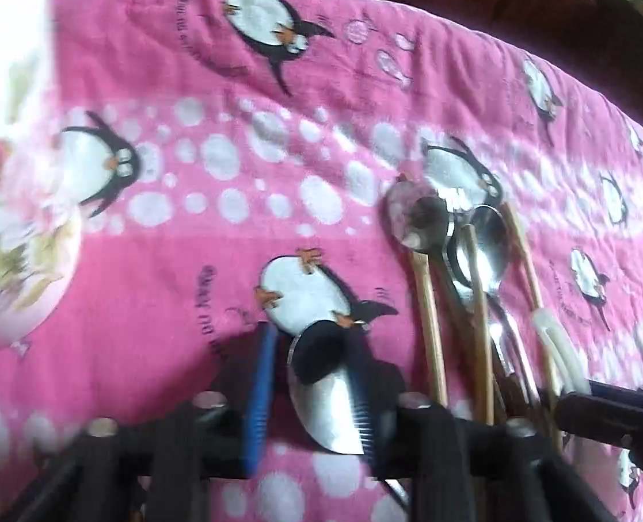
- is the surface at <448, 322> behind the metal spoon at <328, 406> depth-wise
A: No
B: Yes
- B
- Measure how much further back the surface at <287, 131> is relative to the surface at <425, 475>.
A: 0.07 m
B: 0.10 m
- B
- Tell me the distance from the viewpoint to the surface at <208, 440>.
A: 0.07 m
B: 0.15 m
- A
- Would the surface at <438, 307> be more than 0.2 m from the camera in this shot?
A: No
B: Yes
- A
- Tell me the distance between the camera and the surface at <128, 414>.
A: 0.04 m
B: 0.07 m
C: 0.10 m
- C
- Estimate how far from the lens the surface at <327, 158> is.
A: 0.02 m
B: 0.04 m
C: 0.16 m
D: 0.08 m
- C
